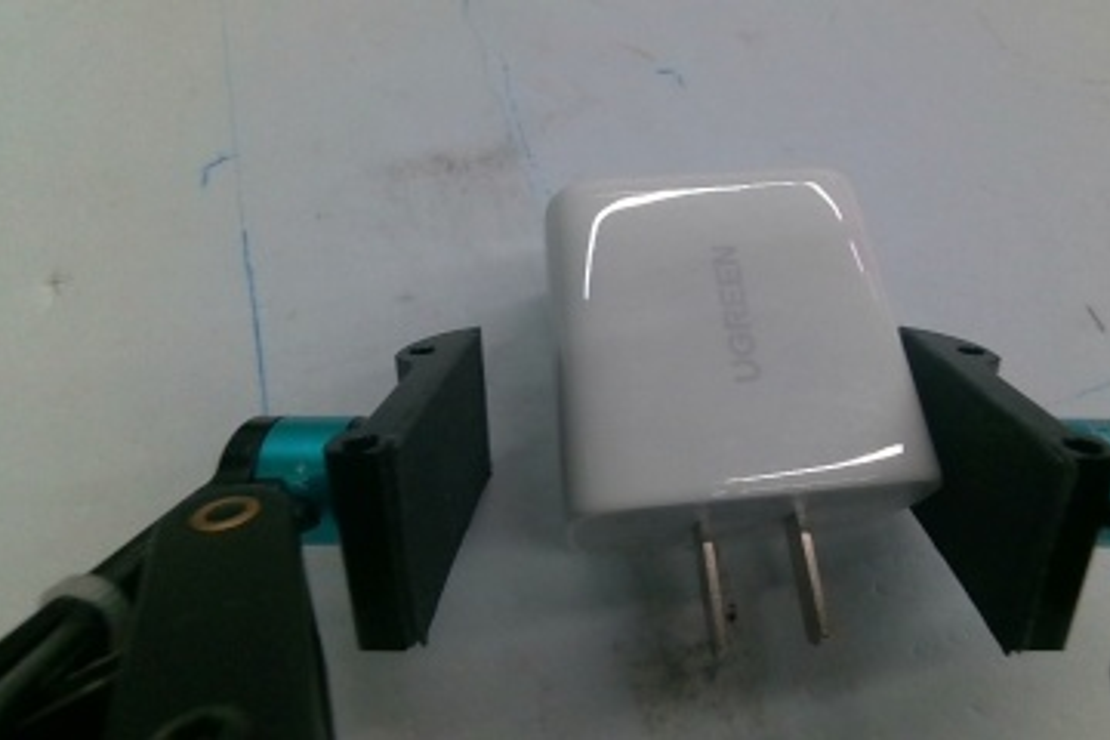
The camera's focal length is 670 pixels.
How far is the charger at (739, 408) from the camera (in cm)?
7.8
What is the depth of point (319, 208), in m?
0.13
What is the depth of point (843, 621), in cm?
9.8
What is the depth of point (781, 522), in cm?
9.1
